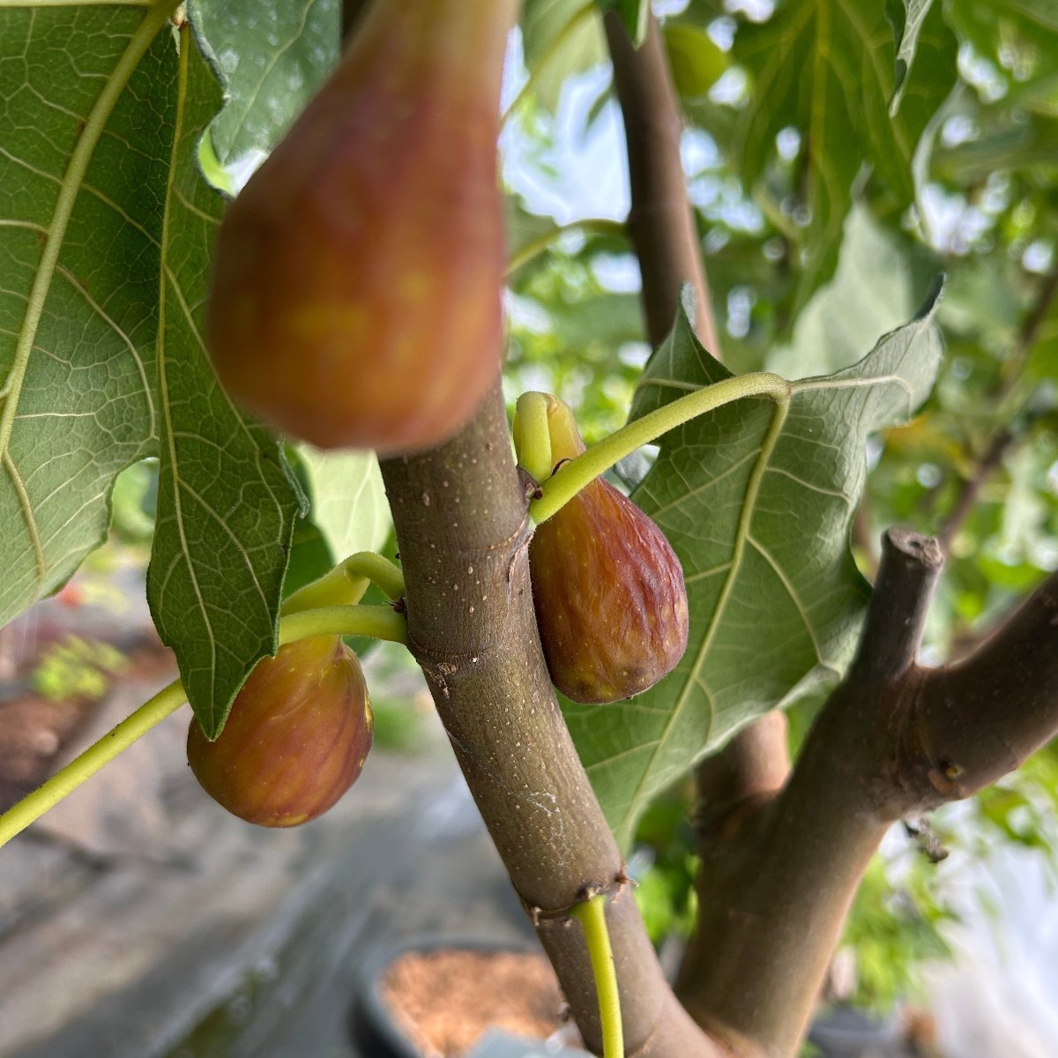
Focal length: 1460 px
Pick the nearer of the red-blushed fig at <604, 587> and the large lobed fig leaf at <749, 554>. Reply in plain English.
The nearer one is the red-blushed fig.

the spot at pixel <775, 503> vs the spot at pixel <434, 97>, which is further away
Reply in plain English.
Farther: the spot at pixel <775, 503>

What is the distance between the camera and the spot at pixel <411, 380> (centimeters)? Reply in plain English.
19.2 cm, roughly.

Depth of the spot at pixel <442, 332> from the viewer (centimeters)? Reply in plain English.
19.1 cm.

